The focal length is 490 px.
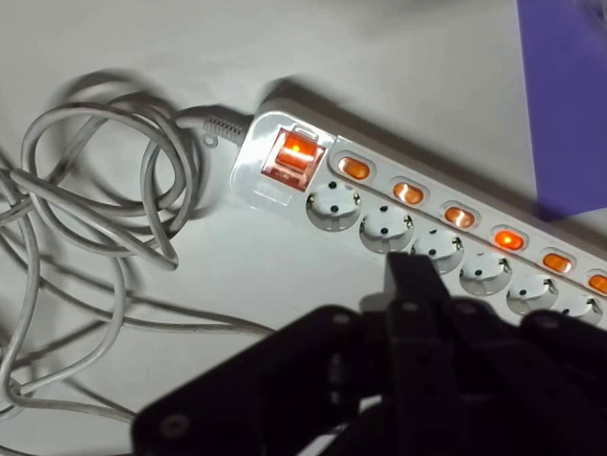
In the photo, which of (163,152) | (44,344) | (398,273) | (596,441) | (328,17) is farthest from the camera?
(44,344)

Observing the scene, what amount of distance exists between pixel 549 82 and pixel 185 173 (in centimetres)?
26.6

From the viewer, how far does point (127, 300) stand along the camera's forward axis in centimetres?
44.3

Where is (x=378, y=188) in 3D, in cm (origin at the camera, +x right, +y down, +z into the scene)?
(5.2, -2.7, 34.3)

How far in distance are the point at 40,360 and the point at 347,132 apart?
1.211 feet

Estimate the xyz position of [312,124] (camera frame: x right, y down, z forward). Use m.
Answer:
(0.006, -0.068, 0.325)

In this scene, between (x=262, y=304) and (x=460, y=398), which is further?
(x=262, y=304)

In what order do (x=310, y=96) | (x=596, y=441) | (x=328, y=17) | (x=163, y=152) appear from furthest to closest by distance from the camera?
(x=163, y=152) → (x=310, y=96) → (x=328, y=17) → (x=596, y=441)

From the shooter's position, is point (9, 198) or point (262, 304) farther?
point (262, 304)

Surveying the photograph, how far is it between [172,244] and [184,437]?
0.343 meters

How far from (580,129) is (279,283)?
261 millimetres

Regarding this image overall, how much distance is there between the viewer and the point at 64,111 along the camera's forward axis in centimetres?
32.8

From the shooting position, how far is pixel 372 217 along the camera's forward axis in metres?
0.366

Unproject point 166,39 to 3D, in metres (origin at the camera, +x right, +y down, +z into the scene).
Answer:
(-0.093, -0.128, 0.341)

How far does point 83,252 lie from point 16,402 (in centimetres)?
14.5

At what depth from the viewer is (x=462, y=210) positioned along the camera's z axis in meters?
0.346

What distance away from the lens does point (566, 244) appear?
35.2 cm

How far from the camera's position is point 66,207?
306 millimetres

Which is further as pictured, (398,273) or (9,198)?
(9,198)

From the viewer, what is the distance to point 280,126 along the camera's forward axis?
324 millimetres

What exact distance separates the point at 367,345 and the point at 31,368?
0.471 m

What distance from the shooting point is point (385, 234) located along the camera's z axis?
373 millimetres

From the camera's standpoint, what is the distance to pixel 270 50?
34.0 cm
